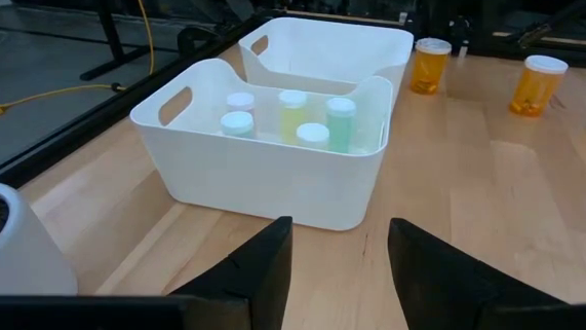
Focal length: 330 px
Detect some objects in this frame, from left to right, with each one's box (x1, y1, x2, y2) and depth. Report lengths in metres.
1. white plastic basket: [130, 59, 392, 230]; 0.244 m
2. small bottle white cap: [221, 111, 253, 136]; 0.277 m
3. small bottle white cap: [227, 93, 255, 111]; 0.305 m
4. white plastic basket: [239, 17, 414, 105]; 0.482 m
5. small bottle white cap: [279, 90, 308, 108]; 0.314 m
6. small bottle white cap: [297, 123, 329, 149]; 0.263 m
7. small bottle white cap: [326, 98, 356, 117]; 0.303 m
8. small bottle white cap: [524, 56, 569, 74]; 0.399 m

